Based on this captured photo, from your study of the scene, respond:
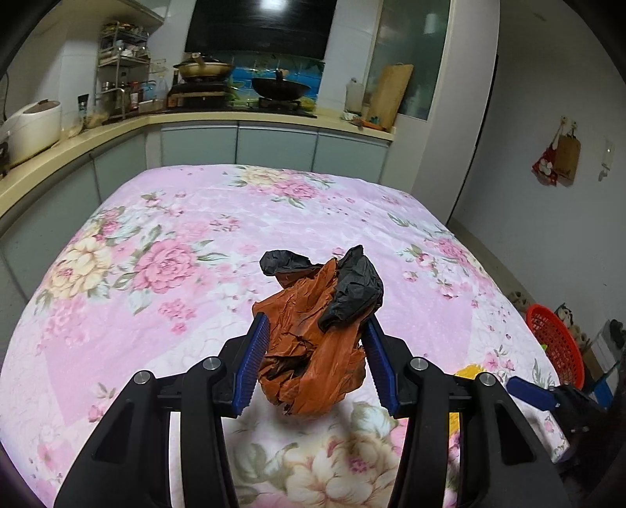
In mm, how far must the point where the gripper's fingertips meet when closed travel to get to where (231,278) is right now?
127

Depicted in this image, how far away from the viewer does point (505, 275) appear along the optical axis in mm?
1630

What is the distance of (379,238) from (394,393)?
294 mm

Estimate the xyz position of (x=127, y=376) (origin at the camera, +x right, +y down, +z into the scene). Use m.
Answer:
(-0.137, 0.086, 0.123)

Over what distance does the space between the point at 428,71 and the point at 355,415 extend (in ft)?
3.961

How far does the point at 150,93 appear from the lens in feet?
2.960

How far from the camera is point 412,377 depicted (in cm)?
6.8

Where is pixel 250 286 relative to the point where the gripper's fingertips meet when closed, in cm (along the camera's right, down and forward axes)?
(-5.9, -0.9, 9.6)

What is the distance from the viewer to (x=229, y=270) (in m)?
0.236

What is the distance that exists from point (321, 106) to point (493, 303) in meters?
1.554

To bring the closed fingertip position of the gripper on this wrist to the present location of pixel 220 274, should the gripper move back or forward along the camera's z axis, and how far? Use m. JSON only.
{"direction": "forward", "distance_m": 0.100}

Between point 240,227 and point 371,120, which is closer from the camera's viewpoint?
point 240,227

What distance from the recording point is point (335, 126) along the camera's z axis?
981 mm

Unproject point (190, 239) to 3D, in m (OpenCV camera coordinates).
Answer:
(-0.145, -0.024, 0.260)

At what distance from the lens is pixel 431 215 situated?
479mm

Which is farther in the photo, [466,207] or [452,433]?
[466,207]

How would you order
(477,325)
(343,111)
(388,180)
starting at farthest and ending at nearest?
(343,111) → (388,180) → (477,325)

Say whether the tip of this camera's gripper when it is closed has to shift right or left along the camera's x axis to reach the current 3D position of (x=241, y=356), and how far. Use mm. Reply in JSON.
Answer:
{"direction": "left", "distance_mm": 25}

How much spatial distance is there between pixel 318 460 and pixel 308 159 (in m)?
1.122

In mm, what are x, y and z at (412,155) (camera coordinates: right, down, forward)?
(446, -466, 937)

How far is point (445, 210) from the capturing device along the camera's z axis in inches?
42.37

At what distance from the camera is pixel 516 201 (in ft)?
4.856

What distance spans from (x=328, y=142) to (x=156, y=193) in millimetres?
888

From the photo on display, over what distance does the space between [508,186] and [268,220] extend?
2249 mm

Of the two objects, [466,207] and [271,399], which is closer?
[271,399]

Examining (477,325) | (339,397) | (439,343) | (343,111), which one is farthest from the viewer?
(343,111)

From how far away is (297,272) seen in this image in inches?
4.61
